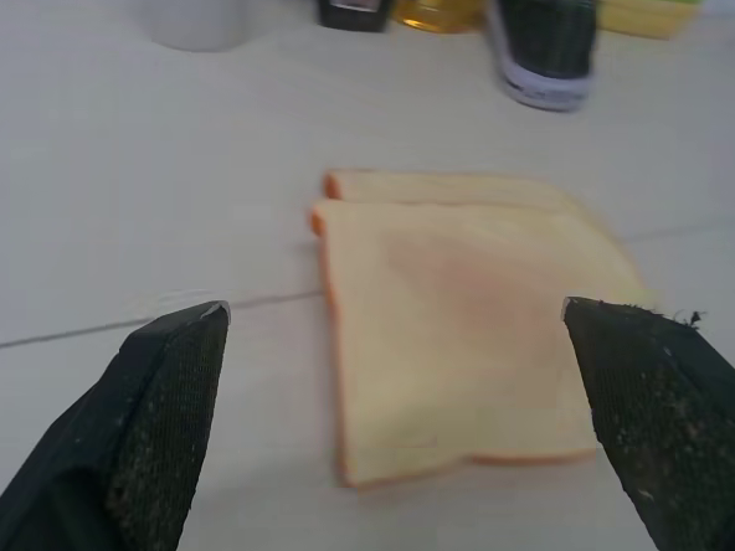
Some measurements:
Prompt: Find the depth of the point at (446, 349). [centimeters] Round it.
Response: 19 centimeters

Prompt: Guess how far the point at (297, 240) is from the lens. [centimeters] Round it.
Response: 23 centimeters

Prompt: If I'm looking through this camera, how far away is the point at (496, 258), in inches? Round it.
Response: 9 inches

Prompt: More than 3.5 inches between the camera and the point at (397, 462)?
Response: yep

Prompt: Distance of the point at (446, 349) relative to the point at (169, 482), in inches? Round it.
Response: 5 inches

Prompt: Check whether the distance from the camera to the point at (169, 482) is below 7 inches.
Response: yep

